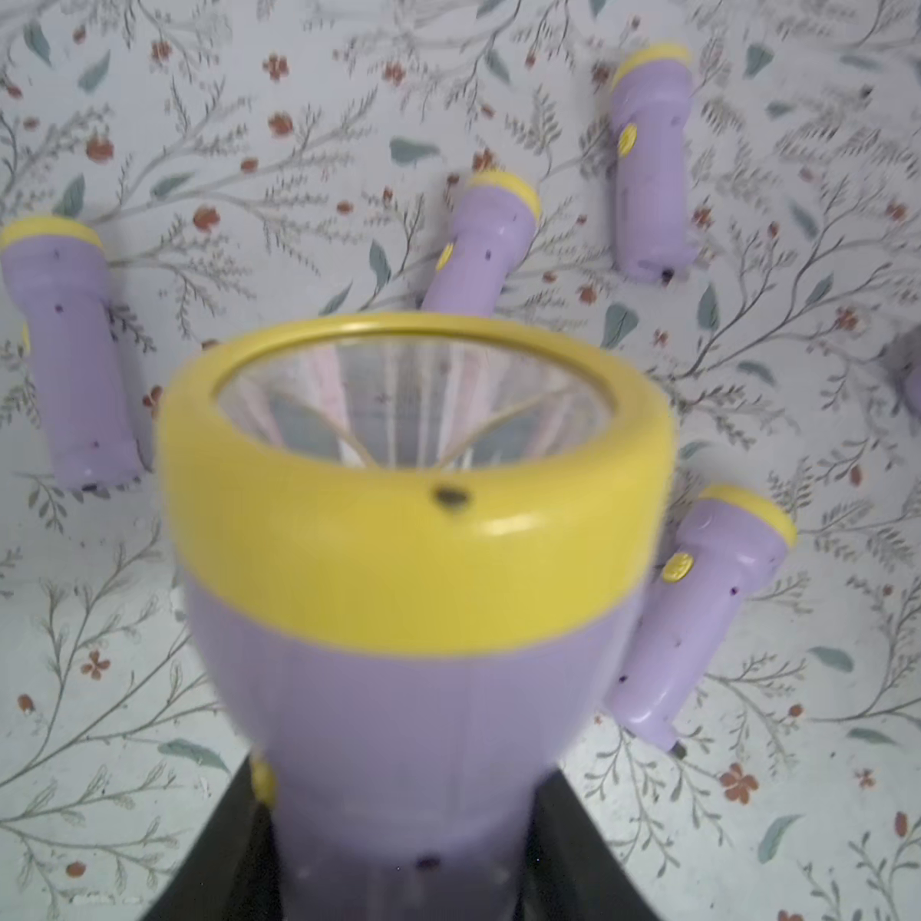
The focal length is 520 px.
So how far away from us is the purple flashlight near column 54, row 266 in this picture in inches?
9.2
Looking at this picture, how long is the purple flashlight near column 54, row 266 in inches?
4.7
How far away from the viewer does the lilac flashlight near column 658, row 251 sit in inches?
11.1
